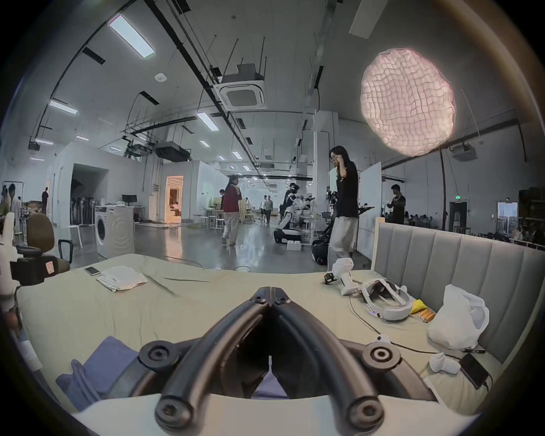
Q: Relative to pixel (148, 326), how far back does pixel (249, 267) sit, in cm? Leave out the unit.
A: 195
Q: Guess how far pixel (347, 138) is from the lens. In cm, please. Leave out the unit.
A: 581
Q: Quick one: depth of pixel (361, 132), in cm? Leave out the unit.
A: 566
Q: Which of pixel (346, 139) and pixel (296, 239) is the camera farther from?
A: pixel (346, 139)
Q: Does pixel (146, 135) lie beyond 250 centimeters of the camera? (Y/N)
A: Y
